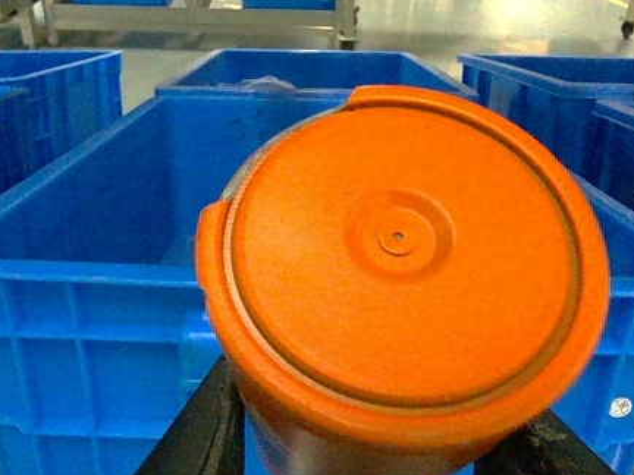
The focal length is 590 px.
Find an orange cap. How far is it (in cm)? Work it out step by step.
Location: (405, 270)
Opposite edges: (250, 382), (566, 171)
Apparent span = √((566 − 250)² + (382 − 171)²) = 380 px
Real span ≈ 4.2 cm
Depth = focal length × real span ÷ apparent span = 590 × 4.2 ÷ 380 = 6.5 cm
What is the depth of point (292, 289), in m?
0.062
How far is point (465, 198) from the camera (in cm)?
6.5
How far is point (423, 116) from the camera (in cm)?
6.9
